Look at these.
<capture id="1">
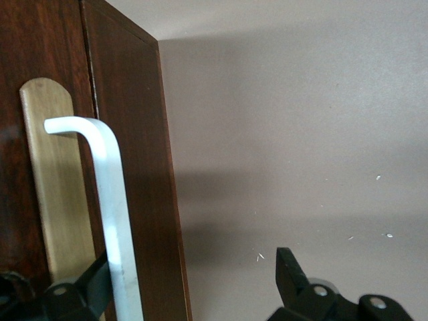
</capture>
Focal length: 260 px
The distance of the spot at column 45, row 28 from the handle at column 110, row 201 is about 10.0 centimetres.
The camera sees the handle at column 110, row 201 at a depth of 12.0 centimetres.
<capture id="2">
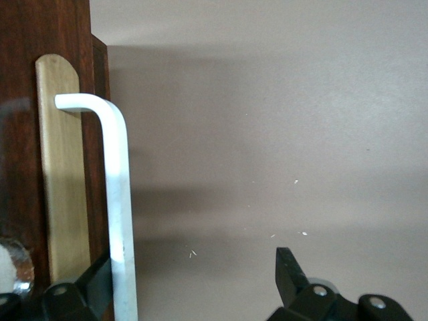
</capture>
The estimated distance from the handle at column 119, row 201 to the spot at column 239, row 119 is 17.6 centimetres.
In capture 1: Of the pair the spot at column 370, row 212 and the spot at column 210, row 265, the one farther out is the spot at column 210, row 265.
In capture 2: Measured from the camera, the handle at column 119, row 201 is 12.5 centimetres away.
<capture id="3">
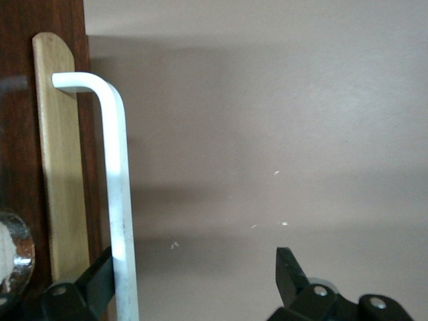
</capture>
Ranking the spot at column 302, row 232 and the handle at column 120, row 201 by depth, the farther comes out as the spot at column 302, row 232.
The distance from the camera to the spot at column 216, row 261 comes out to 28.3 centimetres.
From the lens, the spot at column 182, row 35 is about 27.4 centimetres away.
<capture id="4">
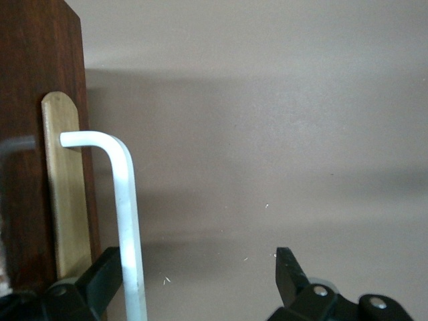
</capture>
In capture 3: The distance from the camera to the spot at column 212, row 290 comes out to 28.5 centimetres.
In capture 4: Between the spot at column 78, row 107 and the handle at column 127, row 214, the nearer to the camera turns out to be the handle at column 127, row 214.
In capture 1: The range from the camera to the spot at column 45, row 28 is 13.6 centimetres.
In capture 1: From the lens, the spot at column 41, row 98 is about 12.7 centimetres away.
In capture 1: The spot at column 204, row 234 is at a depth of 28.2 centimetres.
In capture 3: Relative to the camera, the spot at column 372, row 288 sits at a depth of 26.8 centimetres.
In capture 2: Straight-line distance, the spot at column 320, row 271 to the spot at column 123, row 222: 22.6 centimetres.
